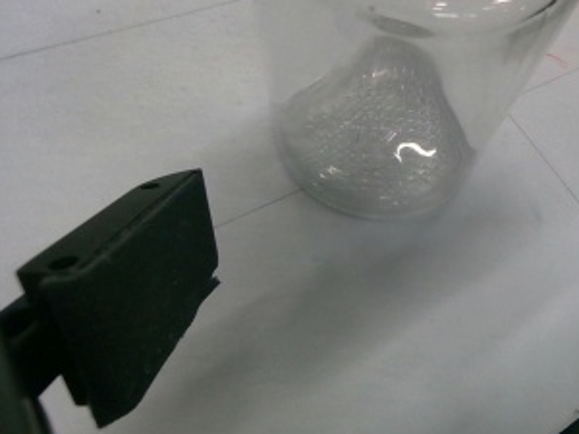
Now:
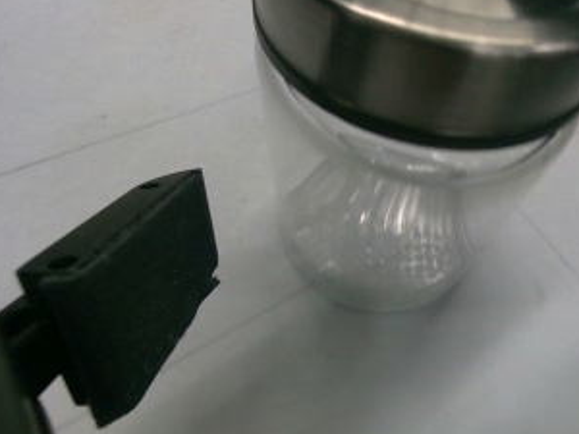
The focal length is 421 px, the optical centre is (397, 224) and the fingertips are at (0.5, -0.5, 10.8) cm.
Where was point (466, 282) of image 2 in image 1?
[460, 195]
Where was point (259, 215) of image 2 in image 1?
[253, 118]
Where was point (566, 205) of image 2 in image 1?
[573, 131]
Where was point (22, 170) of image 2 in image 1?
[14, 58]
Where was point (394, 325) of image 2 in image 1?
[386, 232]
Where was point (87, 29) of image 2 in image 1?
out of view
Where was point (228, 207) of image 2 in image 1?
[222, 109]
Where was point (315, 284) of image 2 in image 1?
[307, 188]
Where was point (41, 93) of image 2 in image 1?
out of view
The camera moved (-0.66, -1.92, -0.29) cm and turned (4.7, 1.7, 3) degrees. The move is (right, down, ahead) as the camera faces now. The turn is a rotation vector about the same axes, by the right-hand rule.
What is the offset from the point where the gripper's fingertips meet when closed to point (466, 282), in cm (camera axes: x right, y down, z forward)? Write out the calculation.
In image 1: (460, 195)
Lens distortion: small
Without the rotation = (460, 195) rotated by (-4.7, -1.7, -3) degrees = (446, 227)
Shift in y = 227 - 282 = -55 px
Pixels from centre = 227 - 224 = 3 px
Depth = (focal length × move down - pixels from centre × move ahead) / shift = (421 × (-1.92) - 3 × (-0.29)) / (-55) = (-808.32 - (-0.87)) / (-55) = -807.45 / (-55) = 14.7 cm
Right of the camera = (x - centre x) × depth / focal length = (466 - 397) × 14.7 / 421 = 2.4 cm
Down from the camera = (y - centre y) × depth / focal length = (282 - 224) × 14.7 / 421 = 2.0 cm
Offset = (right, down, depth) - fingertips = (2.4, 2.0, 14.7) - (0.5, -0.5, 10.8) = (1.9, 2.5, 3.9) cm
Between the fingers? no
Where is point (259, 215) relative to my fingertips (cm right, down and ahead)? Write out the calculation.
In image 1: (253, 118)
Lens distortion: small
Without the rotation = (253, 118) rotated by (-4.7, -1.7, -3) degrees = (237, 161)
Shift in y = 161 - 215 = -54 px
Pixels from centre = 161 - 224 = -63 px
Depth = (focal length × move down - pixels from centre × move ahead) / shift = (421 × (-1.92) - (-63) × (-0.29)) / (-54) = (-808.32 - 18.27) / (-54) = -826.59 / (-54) = 15.3 cm
Right of the camera = (x - centre x) × depth / focal length = (259 - 397) × 15.3 / 421 = -5.0 cm
Down from the camera = (y - centre y) × depth / focal length = (215 - 224) × 15.3 / 421 = -0.3 cm
Offset = (right, down, depth) - fingertips = (-5.0, -0.3, 15.3) - (0.5, -0.5, 10.8) = (-5.5, 0.2, 4.5) cm
Between the fingers? no
